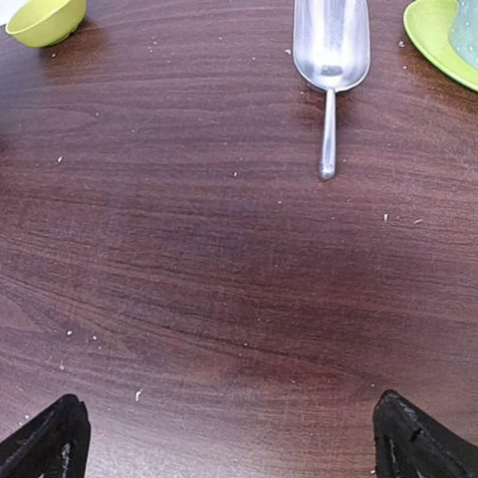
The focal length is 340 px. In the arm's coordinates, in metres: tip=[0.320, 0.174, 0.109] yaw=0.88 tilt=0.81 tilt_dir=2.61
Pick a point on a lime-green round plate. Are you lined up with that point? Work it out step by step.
Lime-green round plate: at (428, 19)
Where the gripper would land, going straight down: (259, 392)
Gap right in the picture ≈ 0.200 m
Gap up in the picture ≈ 0.309 m
Picture right, in the arm's axes = (cos(yaw), sin(yaw)) = (cos(0.88), sin(0.88)) = (0.637, 0.771)
Picture up, in the arm's axes = (-sin(yaw), cos(yaw)) = (-0.771, 0.637)
Move = gap right · picture right + gap up · picture up = 0.200 · (0.637, 0.771) + 0.309 · (-0.771, 0.637) = (-0.111, 0.351) m
Goal = tip + move = (0.320, 0.174) + (-0.111, 0.351) = (0.209, 0.525) m
Length of the move = √((-0.111)² + 0.351²) = 0.368 m
Lined up (within 0.02 m)? 0.368 ≥ 0.02, so no
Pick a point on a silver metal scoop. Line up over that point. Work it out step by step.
Silver metal scoop: at (331, 52)
Where the gripper would land, going straight down: (259, 392)
Gap right in the picture ≈ 0.072 m
Gap up in the picture ≈ 0.220 m
Picture right, in the arm's axes = (cos(yaw), sin(yaw)) = (cos(0.88), sin(0.88)) = (0.637, 0.771)
Picture up, in the arm's axes = (-sin(yaw), cos(yaw)) = (-0.771, 0.637)
Move = gap right · picture right + gap up · picture up = 0.072 · (0.637, 0.771) + 0.220 · (-0.771, 0.637) = (-0.124, 0.196) m
Goal = tip + move = (0.320, 0.174) + (-0.124, 0.196) = (0.196, 0.370) m
Length of the move = √((-0.124)² + 0.196²) = 0.232 m
Lined up to begin with (within 0.02 m)? 0.232 ≥ 0.02, so no
